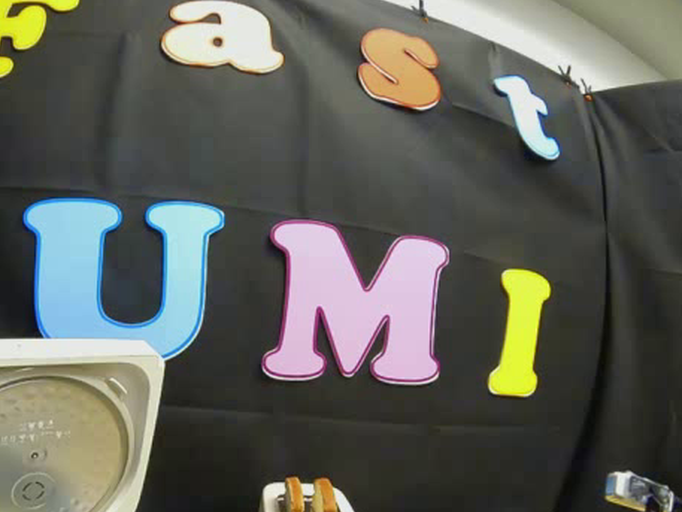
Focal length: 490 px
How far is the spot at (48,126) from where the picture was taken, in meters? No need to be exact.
That's 0.70 m.
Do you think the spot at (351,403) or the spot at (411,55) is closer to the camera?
The spot at (351,403) is closest.
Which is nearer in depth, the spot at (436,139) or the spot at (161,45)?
The spot at (161,45), it seems.
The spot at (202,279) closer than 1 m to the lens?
Yes
